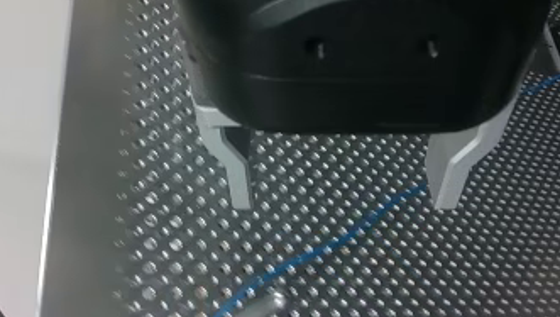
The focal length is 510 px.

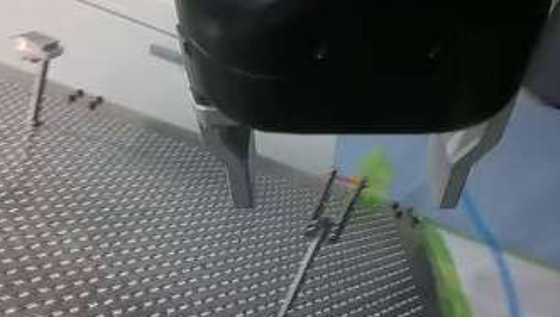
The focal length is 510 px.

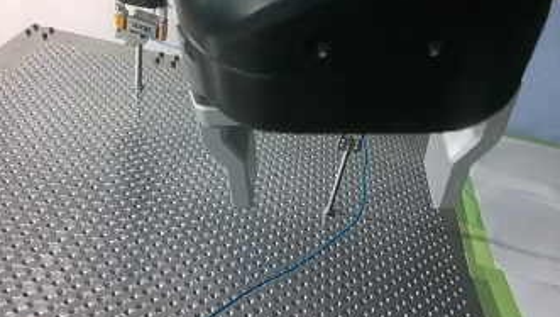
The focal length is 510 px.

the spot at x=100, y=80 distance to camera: 35.7 inches.
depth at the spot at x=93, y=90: 34.3 inches.
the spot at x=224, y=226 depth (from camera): 25.8 inches.
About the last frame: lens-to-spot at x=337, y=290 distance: 23.6 inches.
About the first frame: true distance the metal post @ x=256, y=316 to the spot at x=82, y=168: 7.2 inches.
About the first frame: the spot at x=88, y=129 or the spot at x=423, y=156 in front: The spot at x=88, y=129.
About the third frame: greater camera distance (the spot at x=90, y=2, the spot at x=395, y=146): The spot at x=90, y=2.
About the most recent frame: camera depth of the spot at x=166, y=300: 21.4 inches.
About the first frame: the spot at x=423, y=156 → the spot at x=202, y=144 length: 10.1 inches.
